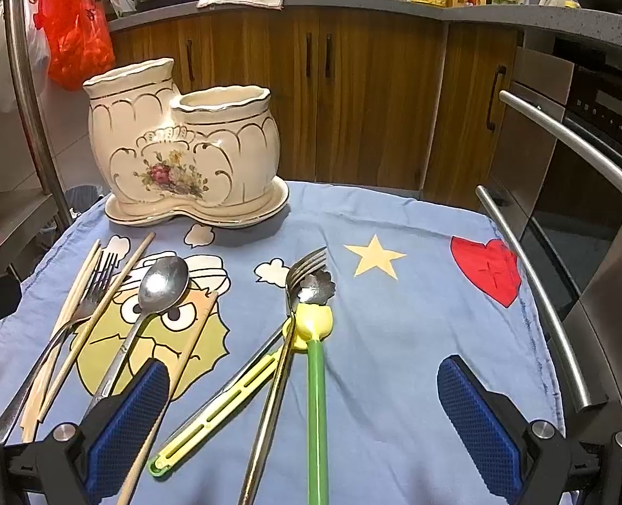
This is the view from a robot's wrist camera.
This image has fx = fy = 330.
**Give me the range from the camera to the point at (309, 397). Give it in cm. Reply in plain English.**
The camera is separated from the point at (309, 397) by 17.1 cm.

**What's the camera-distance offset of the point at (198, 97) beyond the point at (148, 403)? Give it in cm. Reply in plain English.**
Along the viewing axis, the point at (198, 97) lies beyond the point at (148, 403) by 17.5 cm.

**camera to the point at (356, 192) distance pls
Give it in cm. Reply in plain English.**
From where the picture was taken, the point at (356, 192) is about 34.9 cm away.

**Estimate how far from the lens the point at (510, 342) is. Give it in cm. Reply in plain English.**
The distance from the camera to the point at (510, 342) is 20.2 cm.

